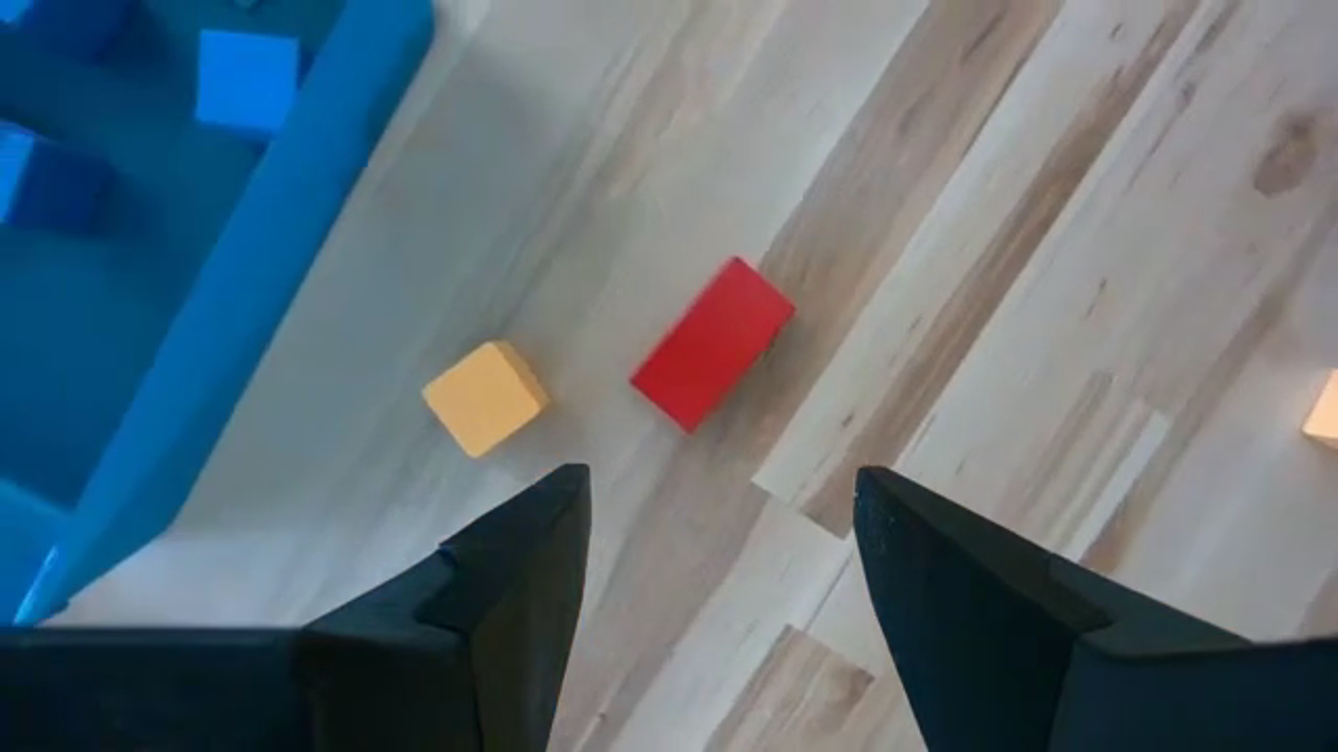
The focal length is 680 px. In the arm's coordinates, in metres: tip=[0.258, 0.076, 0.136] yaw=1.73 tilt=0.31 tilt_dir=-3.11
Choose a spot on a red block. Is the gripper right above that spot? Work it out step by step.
Red block: at (711, 343)
Where the gripper would land: (688, 419)
Error right in the picture ~ 0.008 m
Error up in the picture ~ 0.027 m
Picture right, in the arm's axes = (cos(yaw), sin(yaw)) = (cos(1.73), sin(1.73)) = (-0.159, 0.987)
Picture up, in the arm's axes = (-sin(yaw), cos(yaw)) = (-0.987, -0.159)
Move = error right * picture right + error up * picture up = 0.008 * (-0.159, 0.987) + 0.027 * (-0.987, -0.159) = (-0.028, 0.004) m
Target = tip + move = (0.258, 0.076) + (-0.028, 0.004) = (0.230, 0.080) m
Distance to move = sqrt((-0.028)**2 + 0.004**2) = 0.028 m
Lined up (within 0.02 m)? 0.028 >= 0.02, so no
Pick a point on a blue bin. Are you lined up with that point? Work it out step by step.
Blue bin: at (189, 314)
Where the gripper would land: (688, 419)
Error right in the picture ~ -0.140 m
Error up in the picture ~ 0.036 m
Picture right, in the arm's axes = (cos(yaw), sin(yaw)) = (cos(1.73), sin(1.73)) = (-0.159, 0.987)
Picture up, in the arm's axes = (-sin(yaw), cos(yaw)) = (-0.987, -0.159)
Move = error right * picture right + error up * picture up = -0.140 * (-0.159, 0.987) + 0.036 * (-0.987, -0.159) = (-0.013, -0.144) m
Target = tip + move = (0.258, 0.076) + (-0.013, -0.144) = (0.245, -0.068) m
Distance to move = sqrt((-0.013)**2 + (-0.144)**2) = 0.145 m
Lined up (within 0.02 m)? 0.145 >= 0.02, so no
